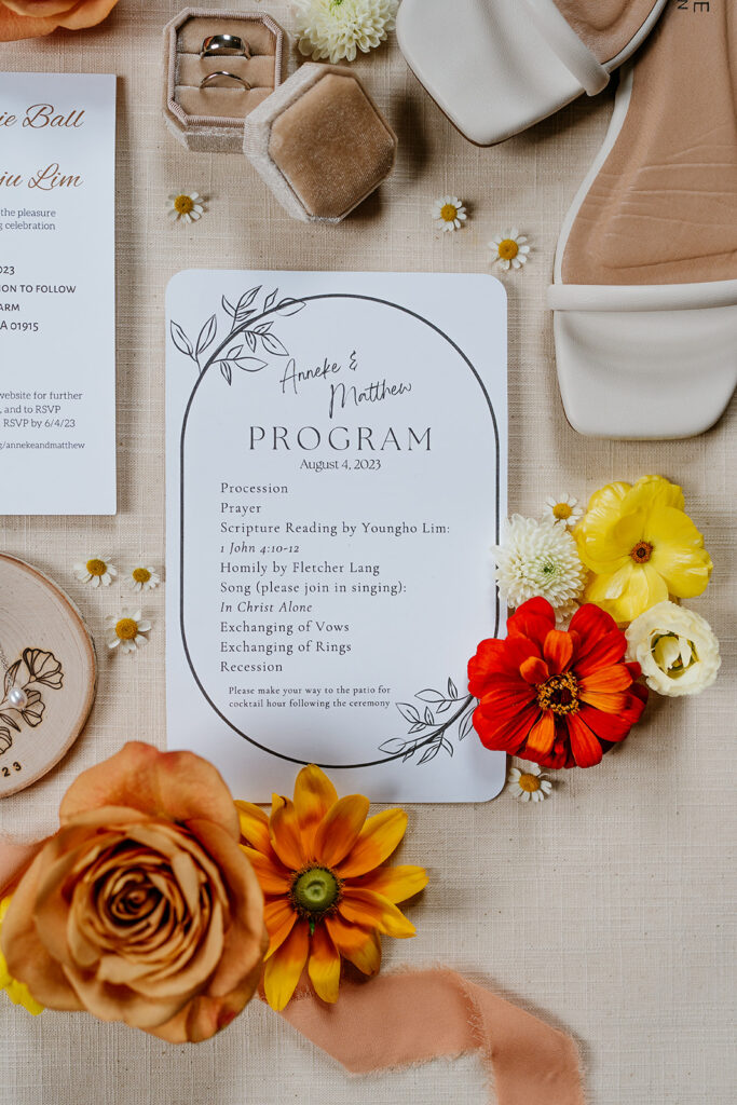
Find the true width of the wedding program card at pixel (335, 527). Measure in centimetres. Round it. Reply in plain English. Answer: 13 cm, roughly.
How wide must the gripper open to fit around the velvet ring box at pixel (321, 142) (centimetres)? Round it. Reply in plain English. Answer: Maybe 5 cm.
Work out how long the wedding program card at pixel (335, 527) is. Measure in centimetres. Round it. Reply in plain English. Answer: That's around 21 cm.
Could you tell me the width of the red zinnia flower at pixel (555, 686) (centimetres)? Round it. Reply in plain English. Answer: Around 6 cm across.
